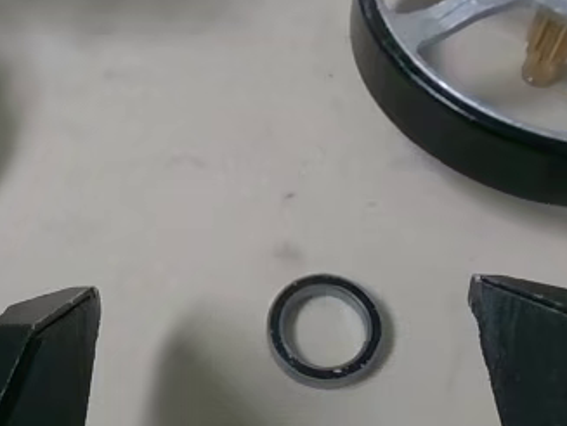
Estimate depth: point 162,383.
118mm

Check: point 113,94 nearer than 100mm to camera?
No

Which is farther away in this picture, point 28,276 or point 144,49?
Point 144,49

Point 260,23 is how far from the camera?
162mm

Pick the farther one: point 309,333 or point 396,2.
Point 396,2

